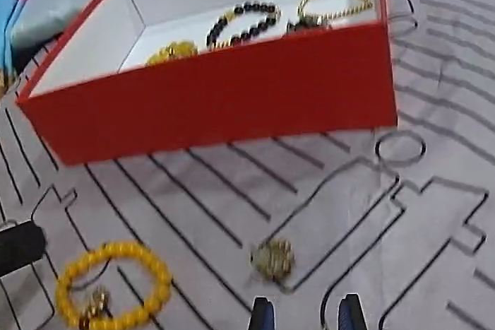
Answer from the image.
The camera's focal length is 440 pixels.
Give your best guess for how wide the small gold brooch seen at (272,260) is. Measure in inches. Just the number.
0.8
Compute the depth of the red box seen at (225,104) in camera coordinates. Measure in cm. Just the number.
22.4
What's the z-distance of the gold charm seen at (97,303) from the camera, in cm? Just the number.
20.4
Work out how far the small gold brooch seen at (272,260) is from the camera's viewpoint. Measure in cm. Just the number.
19.4
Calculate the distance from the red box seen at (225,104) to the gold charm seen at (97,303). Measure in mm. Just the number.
124
